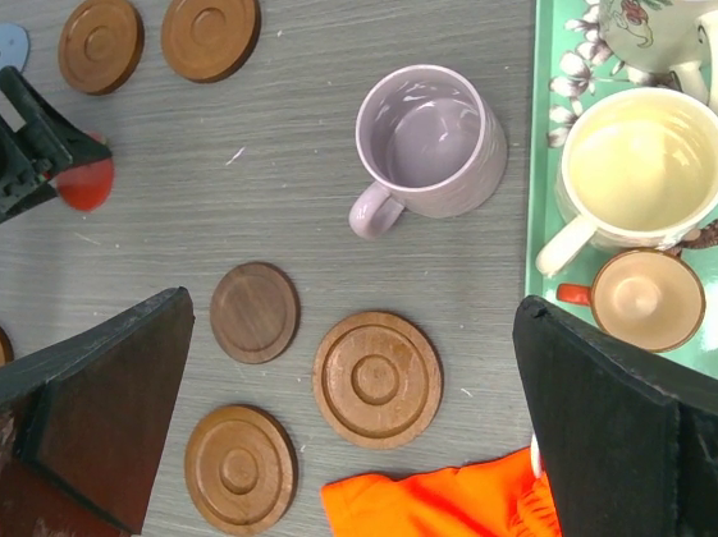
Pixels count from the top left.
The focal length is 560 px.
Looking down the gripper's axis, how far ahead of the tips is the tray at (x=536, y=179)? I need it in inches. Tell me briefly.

The tray at (x=536, y=179): 8.6 inches.

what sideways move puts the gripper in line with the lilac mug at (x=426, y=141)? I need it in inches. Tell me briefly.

2.3 inches right, roughly.

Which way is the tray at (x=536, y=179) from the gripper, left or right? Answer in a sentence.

The answer is right.

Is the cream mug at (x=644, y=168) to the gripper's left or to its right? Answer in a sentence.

I'd say right.

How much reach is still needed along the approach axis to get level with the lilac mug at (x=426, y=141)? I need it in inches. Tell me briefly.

Approx. 10.7 inches.

